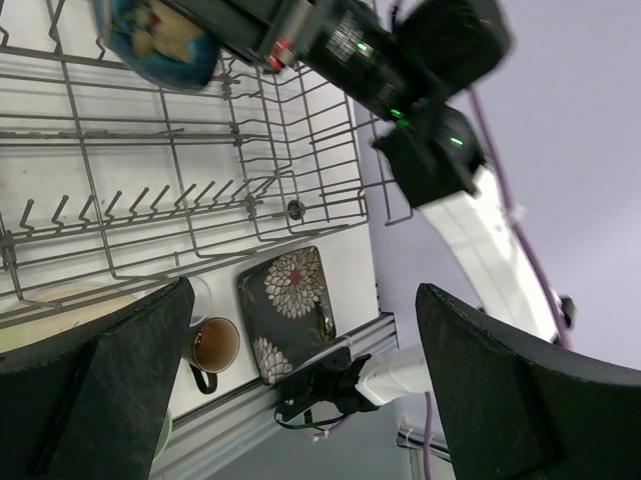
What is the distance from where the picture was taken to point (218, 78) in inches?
22.62

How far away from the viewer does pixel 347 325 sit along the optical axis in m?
0.822

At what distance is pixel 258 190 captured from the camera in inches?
25.50

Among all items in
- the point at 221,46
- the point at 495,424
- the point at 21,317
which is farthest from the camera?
the point at 21,317

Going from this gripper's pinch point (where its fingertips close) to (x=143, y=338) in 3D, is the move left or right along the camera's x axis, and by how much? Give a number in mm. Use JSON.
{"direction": "left", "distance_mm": 43}

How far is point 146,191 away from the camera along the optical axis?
0.506 metres

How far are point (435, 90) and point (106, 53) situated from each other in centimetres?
39.6

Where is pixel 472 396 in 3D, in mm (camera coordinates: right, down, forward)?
(38, 38, 96)

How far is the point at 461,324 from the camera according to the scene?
0.102 m

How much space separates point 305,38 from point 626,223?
631 millimetres

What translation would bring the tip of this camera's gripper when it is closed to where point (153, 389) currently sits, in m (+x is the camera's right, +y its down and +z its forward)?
(-0.043, 0.026, -0.035)

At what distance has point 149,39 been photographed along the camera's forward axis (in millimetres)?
264

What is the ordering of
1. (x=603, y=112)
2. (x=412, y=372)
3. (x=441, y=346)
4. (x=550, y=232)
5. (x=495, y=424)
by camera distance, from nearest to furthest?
(x=495, y=424), (x=441, y=346), (x=412, y=372), (x=603, y=112), (x=550, y=232)

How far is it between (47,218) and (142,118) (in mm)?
169

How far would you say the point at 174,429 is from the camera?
0.526 meters

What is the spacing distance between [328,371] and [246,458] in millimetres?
191

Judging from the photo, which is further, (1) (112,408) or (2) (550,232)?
(2) (550,232)

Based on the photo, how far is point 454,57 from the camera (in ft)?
0.899

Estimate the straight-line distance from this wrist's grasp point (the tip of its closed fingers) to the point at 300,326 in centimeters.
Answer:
57.2

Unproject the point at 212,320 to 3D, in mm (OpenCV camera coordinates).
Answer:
(-134, 98, 494)

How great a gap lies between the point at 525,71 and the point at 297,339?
24.52 inches

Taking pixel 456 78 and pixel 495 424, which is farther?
pixel 456 78

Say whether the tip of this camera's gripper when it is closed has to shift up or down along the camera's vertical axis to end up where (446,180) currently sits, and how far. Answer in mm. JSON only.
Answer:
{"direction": "up", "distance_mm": 68}

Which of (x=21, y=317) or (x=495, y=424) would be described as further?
(x=21, y=317)

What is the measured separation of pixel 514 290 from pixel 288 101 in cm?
50.9

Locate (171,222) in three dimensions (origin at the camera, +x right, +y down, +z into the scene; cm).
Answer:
(-20.3, -2.8, 54.1)

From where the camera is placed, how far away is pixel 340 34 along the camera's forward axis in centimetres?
27.5
